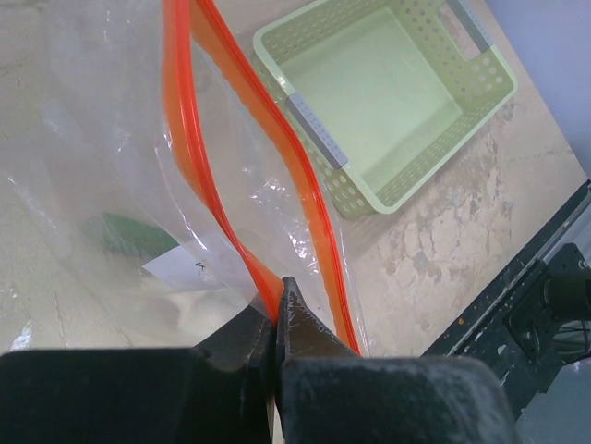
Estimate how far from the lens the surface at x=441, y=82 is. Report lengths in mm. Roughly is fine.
519 mm
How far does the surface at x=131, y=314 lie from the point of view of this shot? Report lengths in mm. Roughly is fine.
315 mm
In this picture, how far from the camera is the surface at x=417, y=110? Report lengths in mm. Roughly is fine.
491 mm
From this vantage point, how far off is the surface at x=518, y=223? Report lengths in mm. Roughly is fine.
528 mm
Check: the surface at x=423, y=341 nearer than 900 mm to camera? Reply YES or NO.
YES
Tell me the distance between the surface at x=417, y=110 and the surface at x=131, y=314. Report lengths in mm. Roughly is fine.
428 mm
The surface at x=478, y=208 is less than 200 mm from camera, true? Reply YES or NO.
NO
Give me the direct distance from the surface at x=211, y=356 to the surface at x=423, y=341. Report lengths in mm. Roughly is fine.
406 mm
